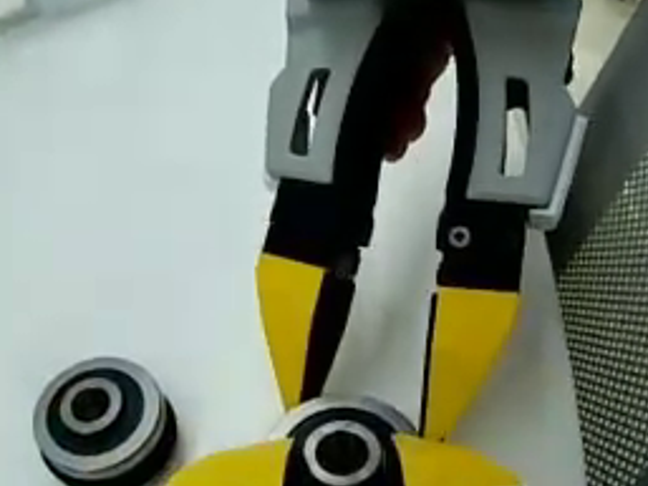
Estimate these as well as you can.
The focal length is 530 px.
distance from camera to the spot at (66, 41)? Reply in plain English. Roughly 53 cm.
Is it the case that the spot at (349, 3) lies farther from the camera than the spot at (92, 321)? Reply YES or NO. NO
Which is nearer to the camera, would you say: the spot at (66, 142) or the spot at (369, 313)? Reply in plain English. The closer one is the spot at (369, 313).
